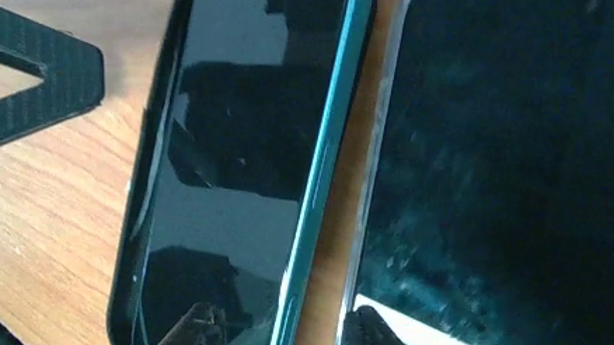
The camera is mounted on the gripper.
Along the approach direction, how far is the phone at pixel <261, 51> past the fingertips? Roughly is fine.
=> ~9 centimeters
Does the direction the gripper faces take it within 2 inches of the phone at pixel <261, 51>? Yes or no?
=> yes
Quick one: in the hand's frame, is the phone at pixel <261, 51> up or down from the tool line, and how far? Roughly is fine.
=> up 2 centimeters
